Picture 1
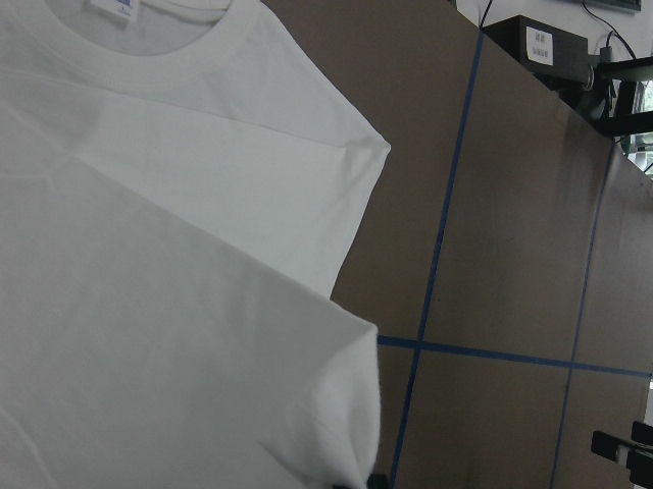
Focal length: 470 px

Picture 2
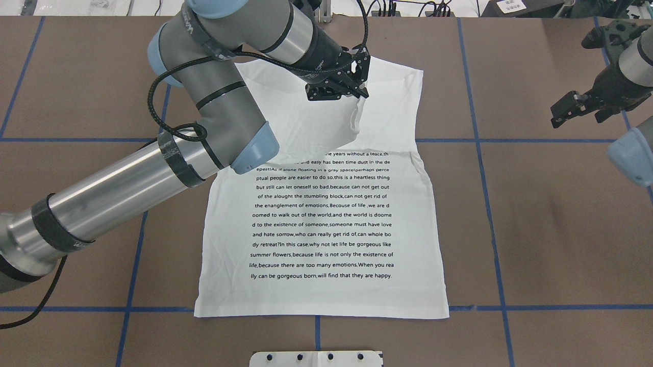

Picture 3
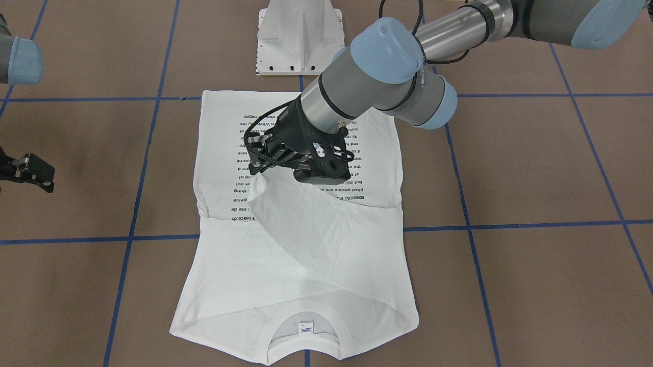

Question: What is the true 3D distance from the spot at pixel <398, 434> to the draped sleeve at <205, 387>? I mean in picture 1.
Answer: 360 millimeters

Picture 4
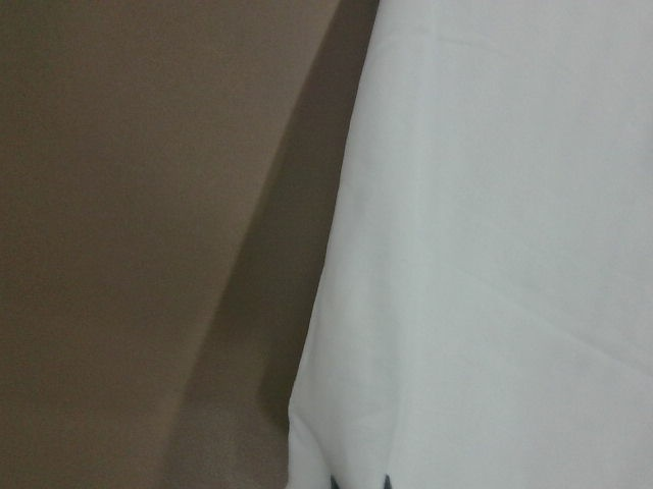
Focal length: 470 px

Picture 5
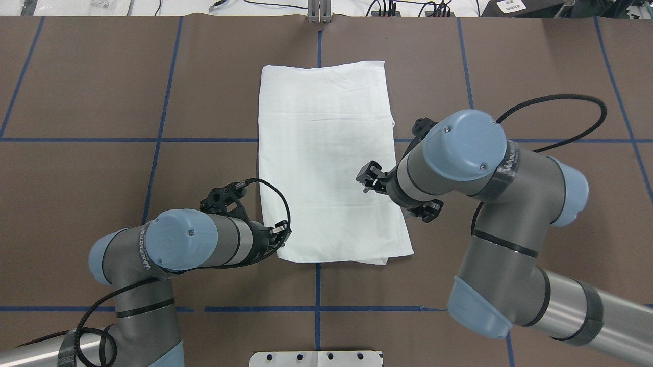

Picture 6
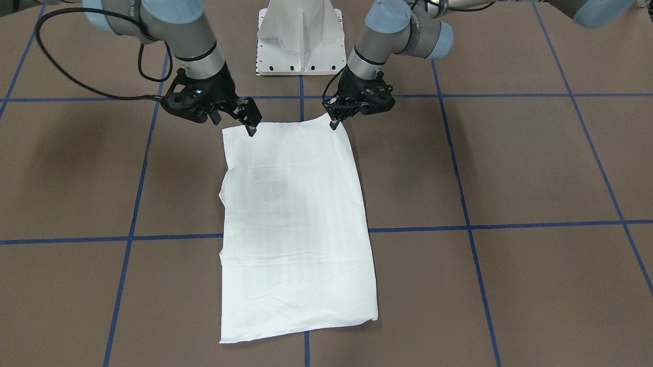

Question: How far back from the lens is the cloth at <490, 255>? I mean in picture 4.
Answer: 214 millimeters

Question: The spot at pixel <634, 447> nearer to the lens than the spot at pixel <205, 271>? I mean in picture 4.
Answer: No

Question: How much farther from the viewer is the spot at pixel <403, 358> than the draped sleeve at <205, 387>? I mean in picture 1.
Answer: 297 millimeters

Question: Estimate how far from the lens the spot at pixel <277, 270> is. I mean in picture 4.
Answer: 185 millimeters

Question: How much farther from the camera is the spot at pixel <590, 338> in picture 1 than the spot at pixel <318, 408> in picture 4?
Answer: 669 millimeters

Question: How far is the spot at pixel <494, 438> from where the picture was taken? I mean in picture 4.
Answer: 213 millimeters

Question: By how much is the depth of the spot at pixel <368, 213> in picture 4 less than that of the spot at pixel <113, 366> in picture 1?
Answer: 83 millimeters

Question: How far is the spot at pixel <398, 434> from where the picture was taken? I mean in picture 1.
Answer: 543 millimeters

